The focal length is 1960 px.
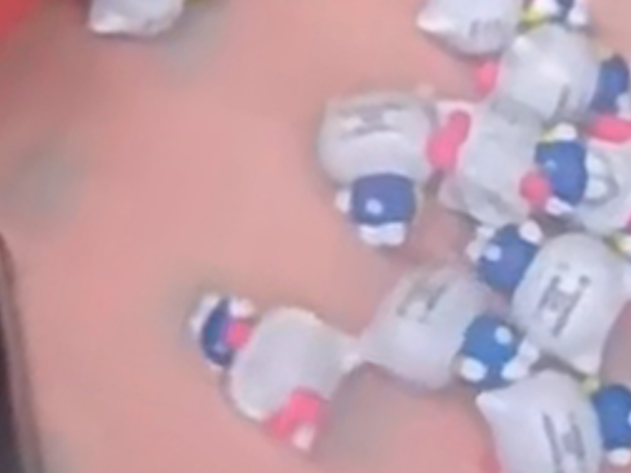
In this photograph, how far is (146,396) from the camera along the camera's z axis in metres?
0.406

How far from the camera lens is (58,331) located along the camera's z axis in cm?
40.7

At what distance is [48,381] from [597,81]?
0.425ft

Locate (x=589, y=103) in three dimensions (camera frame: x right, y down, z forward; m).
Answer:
(0.057, -0.027, 0.405)

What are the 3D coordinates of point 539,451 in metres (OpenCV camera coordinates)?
(0.044, 0.042, 0.383)

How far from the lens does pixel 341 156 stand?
0.404 m

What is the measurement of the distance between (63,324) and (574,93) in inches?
4.56

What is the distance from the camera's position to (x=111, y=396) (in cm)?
40.4

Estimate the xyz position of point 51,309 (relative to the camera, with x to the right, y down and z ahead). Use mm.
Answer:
(-55, 15, 409)

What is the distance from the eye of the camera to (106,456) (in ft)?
1.312

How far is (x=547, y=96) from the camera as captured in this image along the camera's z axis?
0.399 metres

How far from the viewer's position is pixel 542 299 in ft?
1.288

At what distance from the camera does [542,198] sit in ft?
1.289

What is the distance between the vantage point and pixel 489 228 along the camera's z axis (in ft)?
1.319

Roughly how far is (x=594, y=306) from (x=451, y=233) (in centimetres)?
3.6
